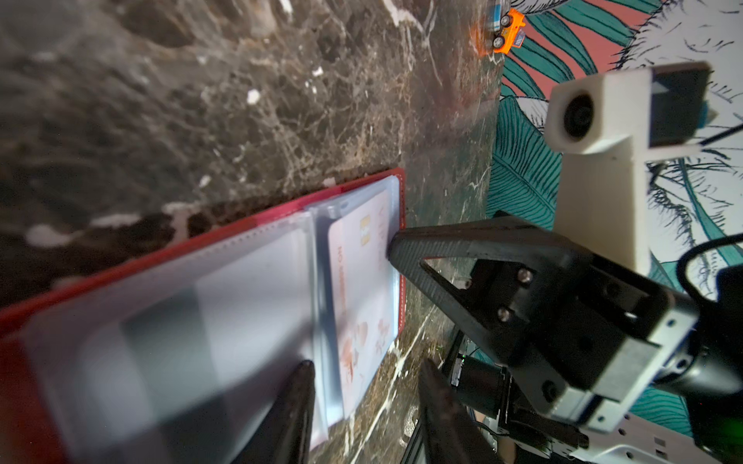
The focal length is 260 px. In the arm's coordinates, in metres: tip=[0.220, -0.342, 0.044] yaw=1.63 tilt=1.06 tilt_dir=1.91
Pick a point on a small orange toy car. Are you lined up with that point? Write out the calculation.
Small orange toy car: pixel (509, 33)
Going straight down, the gripper lands at: (331, 356)
Error right in the picture ~ 0.357 m
Error up in the picture ~ 0.223 m
Picture right, in the arm's axes = (cos(yaw), sin(yaw)) = (cos(1.63), sin(1.63)) = (-0.059, 0.998)
Picture up, in the arm's axes = (-sin(yaw), cos(yaw)) = (-0.998, -0.059)
Move = error right * picture right + error up * picture up = 0.357 * (-0.059, 0.998) + 0.223 * (-0.998, -0.059) = (-0.244, 0.343) m
New position = tip + move = (0.220, -0.342) + (-0.244, 0.343) = (-0.024, 0.001) m
Distance to move = sqrt((-0.244)**2 + 0.343**2) = 0.421 m
Lined up (within 0.02 m)? 0.421 >= 0.02, so no
